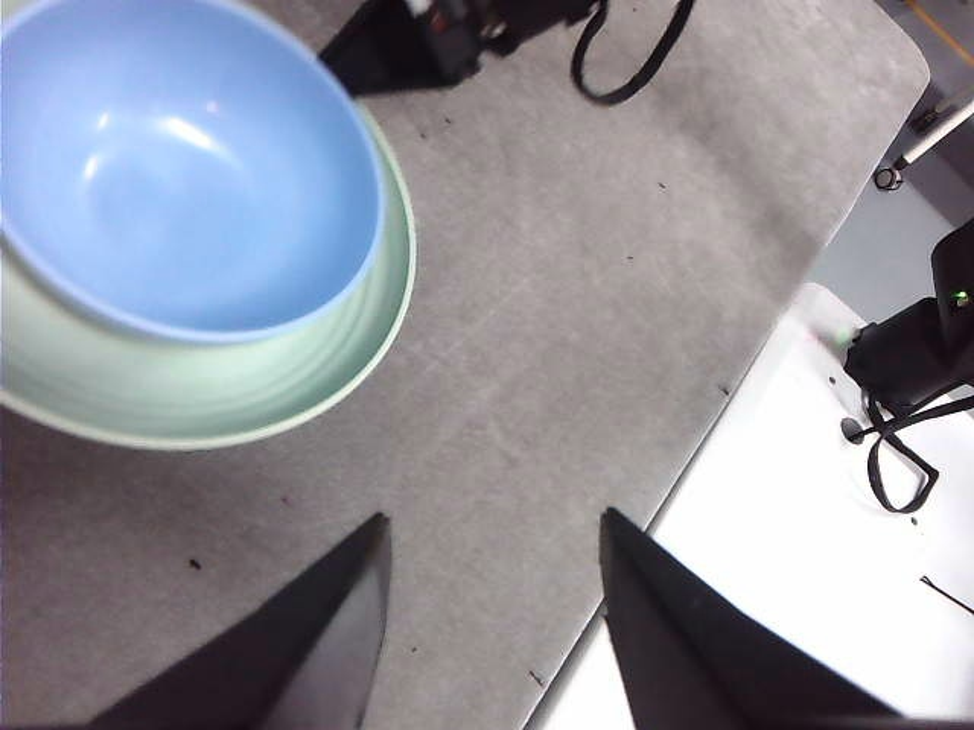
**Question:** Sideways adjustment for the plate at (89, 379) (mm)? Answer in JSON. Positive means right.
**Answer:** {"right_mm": -151}

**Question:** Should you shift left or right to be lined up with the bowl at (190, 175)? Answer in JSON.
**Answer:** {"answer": "left"}

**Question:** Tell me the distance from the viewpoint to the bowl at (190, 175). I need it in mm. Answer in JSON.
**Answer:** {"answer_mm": 295}

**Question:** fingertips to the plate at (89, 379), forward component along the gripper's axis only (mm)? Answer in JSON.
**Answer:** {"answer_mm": 132}

